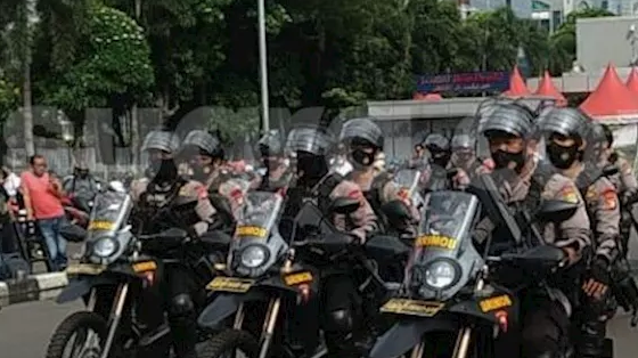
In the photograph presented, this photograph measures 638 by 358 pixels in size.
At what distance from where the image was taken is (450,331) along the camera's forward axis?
18.0ft

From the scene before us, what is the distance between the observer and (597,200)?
6569 millimetres

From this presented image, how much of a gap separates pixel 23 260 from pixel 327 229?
33.3ft

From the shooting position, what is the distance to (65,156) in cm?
3049

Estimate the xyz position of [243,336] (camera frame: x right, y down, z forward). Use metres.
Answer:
(-0.37, 0.78, 6.73)

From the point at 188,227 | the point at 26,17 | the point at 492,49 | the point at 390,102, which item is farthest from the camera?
the point at 492,49

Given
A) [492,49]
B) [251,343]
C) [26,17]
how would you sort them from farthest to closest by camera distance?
1. [492,49]
2. [26,17]
3. [251,343]

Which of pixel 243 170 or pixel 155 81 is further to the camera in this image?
pixel 155 81

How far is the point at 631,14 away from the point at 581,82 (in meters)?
20.6

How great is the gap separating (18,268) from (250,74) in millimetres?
27816

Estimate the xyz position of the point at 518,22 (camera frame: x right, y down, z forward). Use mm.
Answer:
(11685, -9155, 78294)

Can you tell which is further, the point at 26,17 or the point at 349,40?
the point at 349,40

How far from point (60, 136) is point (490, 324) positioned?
3126cm

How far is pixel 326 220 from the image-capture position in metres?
7.74

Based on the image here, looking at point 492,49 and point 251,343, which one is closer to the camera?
point 251,343

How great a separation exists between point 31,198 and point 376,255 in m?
11.0

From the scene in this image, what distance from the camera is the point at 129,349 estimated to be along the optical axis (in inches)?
317

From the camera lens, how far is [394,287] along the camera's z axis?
6.84 metres

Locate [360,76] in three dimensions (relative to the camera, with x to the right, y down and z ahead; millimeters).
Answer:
(1501, -3674, 48502)

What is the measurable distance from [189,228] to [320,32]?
1485 inches

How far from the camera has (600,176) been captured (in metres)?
6.96

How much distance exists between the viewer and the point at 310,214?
774 cm

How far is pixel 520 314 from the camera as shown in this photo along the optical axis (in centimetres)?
577
